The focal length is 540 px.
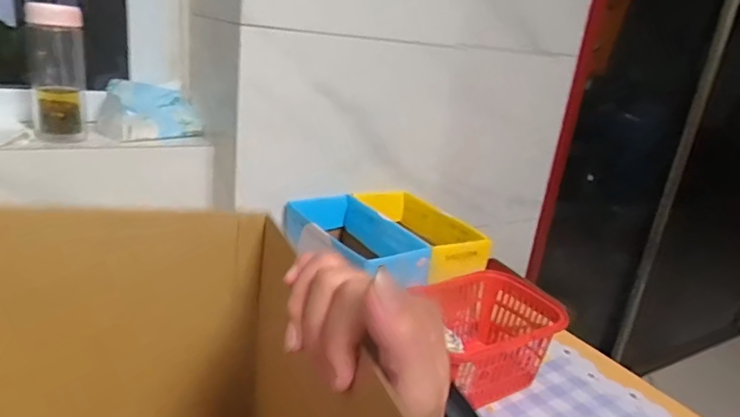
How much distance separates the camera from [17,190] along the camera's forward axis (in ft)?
2.420

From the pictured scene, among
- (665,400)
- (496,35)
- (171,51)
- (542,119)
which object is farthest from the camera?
(542,119)

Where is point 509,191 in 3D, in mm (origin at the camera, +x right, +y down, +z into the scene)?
(329, -39, 1268)

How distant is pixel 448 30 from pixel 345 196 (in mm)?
390

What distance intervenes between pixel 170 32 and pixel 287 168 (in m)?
0.312

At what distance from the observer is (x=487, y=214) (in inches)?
48.94

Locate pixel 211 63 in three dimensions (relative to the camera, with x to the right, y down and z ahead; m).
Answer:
(-0.250, -0.227, 0.846)

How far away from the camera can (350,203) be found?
0.879 metres

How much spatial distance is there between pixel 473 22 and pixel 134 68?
0.621 metres

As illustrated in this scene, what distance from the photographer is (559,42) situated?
1.214 meters

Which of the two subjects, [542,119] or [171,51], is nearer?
[171,51]

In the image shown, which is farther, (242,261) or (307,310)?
(242,261)

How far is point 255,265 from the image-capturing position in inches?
15.49

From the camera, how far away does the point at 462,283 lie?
782 millimetres

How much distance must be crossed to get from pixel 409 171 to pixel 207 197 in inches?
18.41

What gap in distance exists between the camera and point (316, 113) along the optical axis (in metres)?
0.816

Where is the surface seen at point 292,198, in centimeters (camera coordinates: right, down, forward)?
(-12.0, -1.6, 83.4)

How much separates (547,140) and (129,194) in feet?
2.897

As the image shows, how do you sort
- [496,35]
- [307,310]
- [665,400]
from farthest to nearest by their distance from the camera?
1. [496,35]
2. [665,400]
3. [307,310]

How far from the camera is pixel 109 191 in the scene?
0.792m

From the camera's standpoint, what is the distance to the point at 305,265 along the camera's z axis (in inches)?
10.83

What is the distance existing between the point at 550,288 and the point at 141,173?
1.689 m

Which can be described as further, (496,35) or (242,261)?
(496,35)
